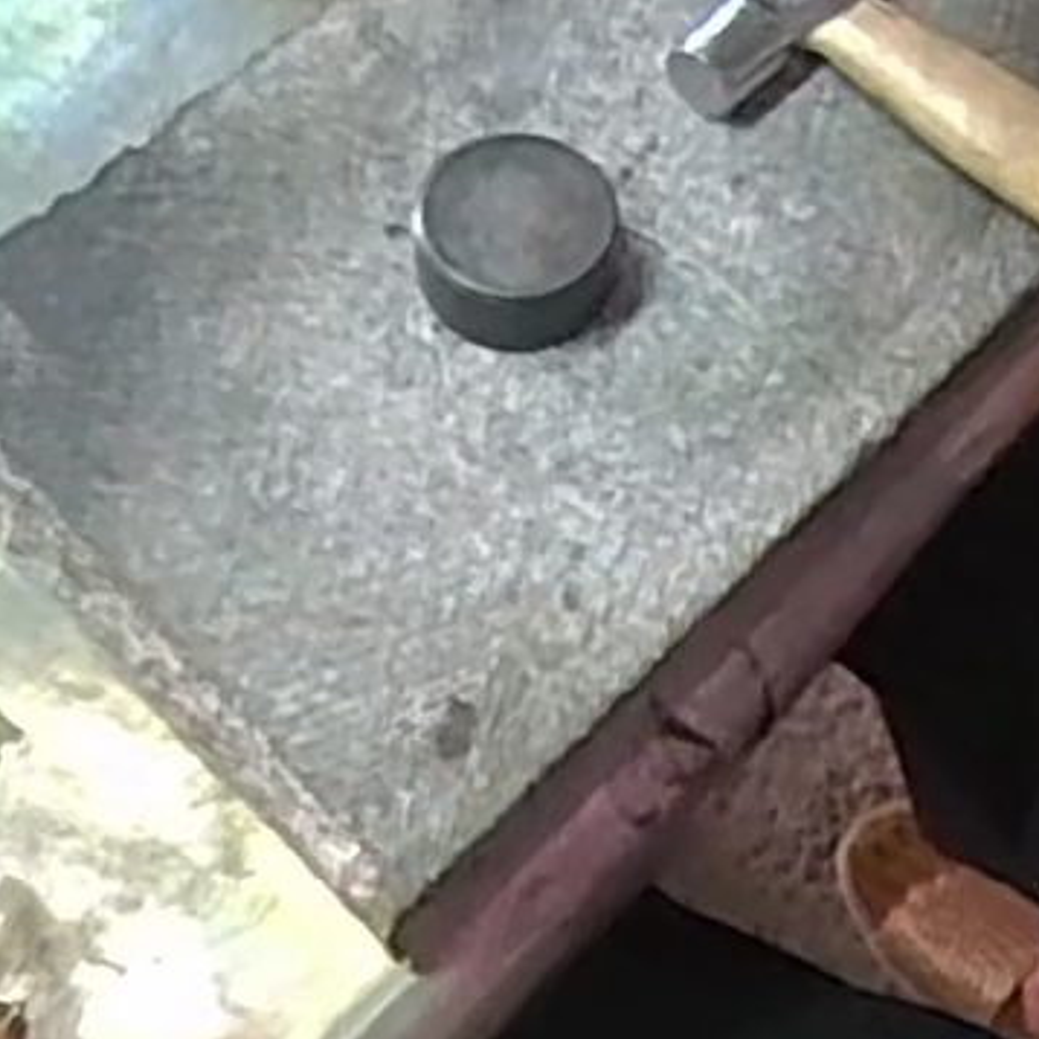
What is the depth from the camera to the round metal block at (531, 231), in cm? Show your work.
Edges: (517, 133), (517, 355)
Physical size across the line of sight ~ 4.3 cm
Size in the image = 355 - 133 = 222 px
Focal length ~ 1820 px
Distance from the camera = focal length * physical size / size in the image = 1820 * 4.3 / 222 = 35.3 cm
